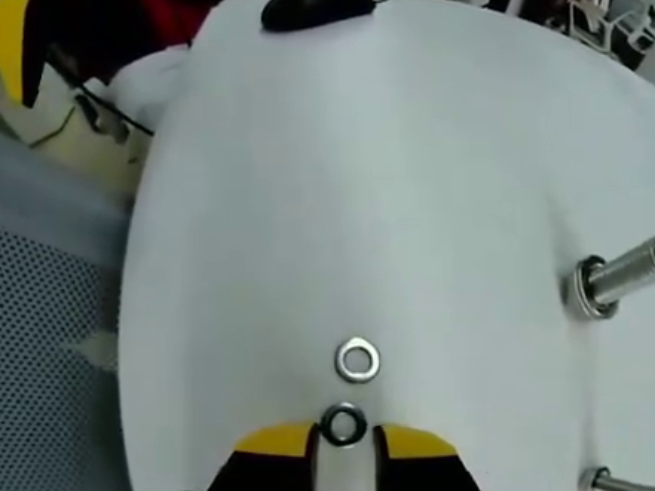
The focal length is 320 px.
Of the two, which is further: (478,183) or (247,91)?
(247,91)

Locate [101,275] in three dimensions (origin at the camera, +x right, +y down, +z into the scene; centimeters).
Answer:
(-12.8, 1.2, 14.5)

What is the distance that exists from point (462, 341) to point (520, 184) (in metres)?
0.104

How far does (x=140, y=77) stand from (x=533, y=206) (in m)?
0.698

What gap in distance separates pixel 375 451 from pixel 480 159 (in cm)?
16.5

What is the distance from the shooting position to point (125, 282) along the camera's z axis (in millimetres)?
141

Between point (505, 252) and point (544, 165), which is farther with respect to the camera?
point (544, 165)

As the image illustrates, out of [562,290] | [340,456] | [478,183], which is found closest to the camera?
[340,456]

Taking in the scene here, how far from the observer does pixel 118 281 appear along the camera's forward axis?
15.2 cm

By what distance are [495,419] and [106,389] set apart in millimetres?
197

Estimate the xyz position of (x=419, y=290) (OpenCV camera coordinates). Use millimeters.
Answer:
(41, 19, 136)

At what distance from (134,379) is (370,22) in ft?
1.065

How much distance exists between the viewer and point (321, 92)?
0.192 meters

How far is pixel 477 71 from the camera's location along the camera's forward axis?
209 millimetres

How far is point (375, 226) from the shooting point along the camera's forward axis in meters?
0.150

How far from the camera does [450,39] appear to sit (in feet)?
0.761

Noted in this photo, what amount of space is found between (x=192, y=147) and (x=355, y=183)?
10.3 cm

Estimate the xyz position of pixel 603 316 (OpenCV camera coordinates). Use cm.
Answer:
(14.0, 3.0, 11.1)

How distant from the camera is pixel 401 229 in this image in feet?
0.488

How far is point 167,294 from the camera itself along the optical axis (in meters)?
0.138

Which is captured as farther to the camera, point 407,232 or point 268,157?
point 268,157

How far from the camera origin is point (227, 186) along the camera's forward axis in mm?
162

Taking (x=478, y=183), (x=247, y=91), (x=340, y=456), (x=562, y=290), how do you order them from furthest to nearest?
1. (x=247, y=91)
2. (x=478, y=183)
3. (x=562, y=290)
4. (x=340, y=456)
